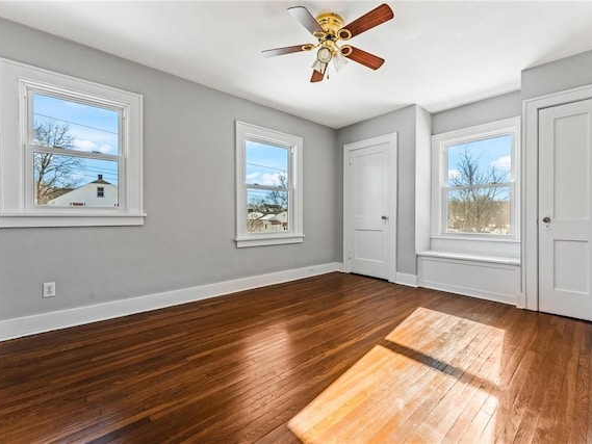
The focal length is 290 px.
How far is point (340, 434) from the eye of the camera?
133cm

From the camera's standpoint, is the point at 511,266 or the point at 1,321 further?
the point at 511,266

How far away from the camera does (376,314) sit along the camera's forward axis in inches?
115

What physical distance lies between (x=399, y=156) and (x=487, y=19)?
2.11 m

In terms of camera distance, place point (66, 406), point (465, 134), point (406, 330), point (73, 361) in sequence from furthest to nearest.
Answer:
point (465, 134) → point (406, 330) → point (73, 361) → point (66, 406)

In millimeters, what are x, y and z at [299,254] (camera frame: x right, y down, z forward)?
(58, 519, 4622)

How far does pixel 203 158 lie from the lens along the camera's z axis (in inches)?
138

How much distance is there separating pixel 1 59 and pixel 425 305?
448 cm

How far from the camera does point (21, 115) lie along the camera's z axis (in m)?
2.44

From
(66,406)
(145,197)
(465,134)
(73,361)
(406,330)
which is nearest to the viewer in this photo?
(66,406)

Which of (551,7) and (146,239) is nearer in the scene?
(551,7)

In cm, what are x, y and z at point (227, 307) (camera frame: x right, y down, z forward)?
(-76, 95, 321)

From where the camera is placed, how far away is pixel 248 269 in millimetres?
3959

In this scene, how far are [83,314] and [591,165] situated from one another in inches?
194

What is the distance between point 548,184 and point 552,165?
0.19m

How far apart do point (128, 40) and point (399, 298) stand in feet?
12.7

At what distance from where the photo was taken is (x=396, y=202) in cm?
428

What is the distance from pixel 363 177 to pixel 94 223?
373cm

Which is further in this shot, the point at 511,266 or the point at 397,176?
the point at 397,176

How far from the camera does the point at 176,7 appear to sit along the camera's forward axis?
222cm

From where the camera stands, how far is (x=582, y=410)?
1.45 m

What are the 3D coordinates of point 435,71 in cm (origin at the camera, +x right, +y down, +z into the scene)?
(152, -164, 307)

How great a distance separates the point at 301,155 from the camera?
4.64 metres
